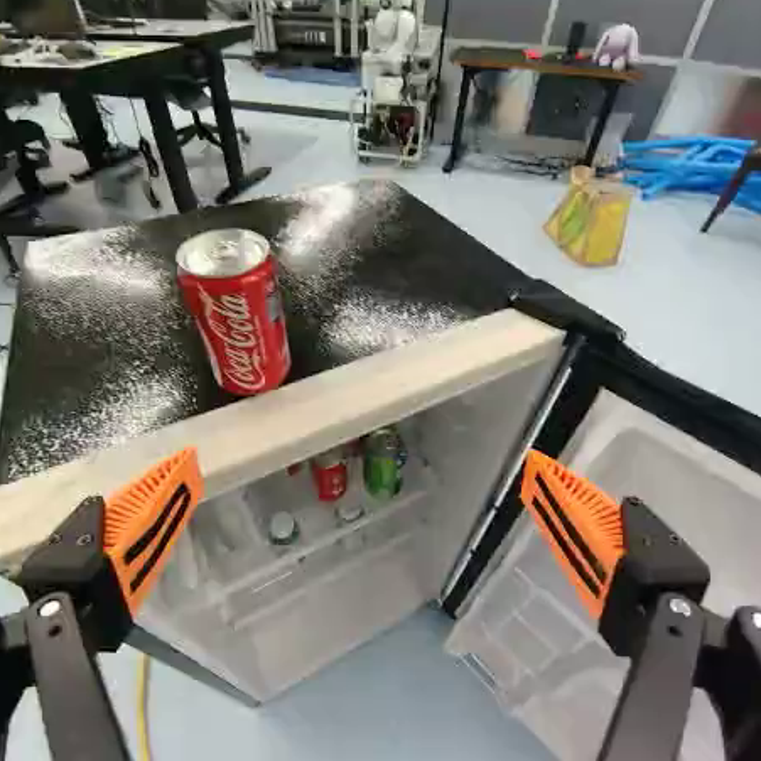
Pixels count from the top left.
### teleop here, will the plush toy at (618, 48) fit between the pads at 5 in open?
Nope.

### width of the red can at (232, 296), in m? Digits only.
0.055

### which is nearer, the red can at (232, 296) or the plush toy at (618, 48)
red can

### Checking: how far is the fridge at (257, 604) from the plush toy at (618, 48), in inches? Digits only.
123.6

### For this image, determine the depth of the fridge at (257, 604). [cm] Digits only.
73.5

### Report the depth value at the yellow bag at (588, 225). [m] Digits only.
1.930

